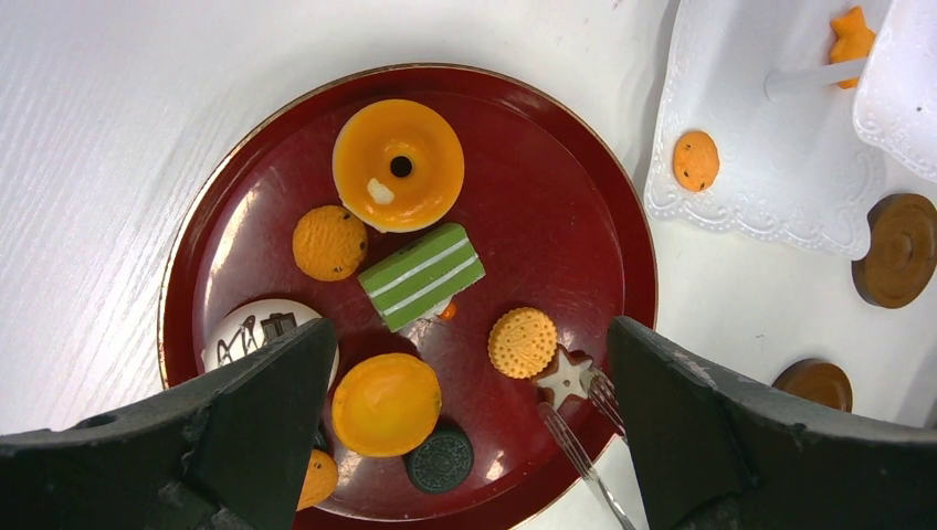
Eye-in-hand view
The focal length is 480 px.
[request] Which border of the frame, left or right, lies furthest from the brown coaster at [814, 380]?
[A] right [B] left
[reply] [B] left
[request] Which way does the orange fish-shaped sweet at [853, 33] travel if it's shoved outward, away from the photo's middle, right or left?
[A] right [B] left
[reply] [A] right
[request] Moving the orange fish-shaped sweet at [853, 33] away from the photo's centre by pushing: which side is the pusher on, right or left?
[A] left [B] right
[reply] [A] left
[request] Taking max over x of the image's centre point and the brown coaster at [814, 380], which would be picked, the object or the centre?
[A] the object [B] the centre
[reply] [A] the object
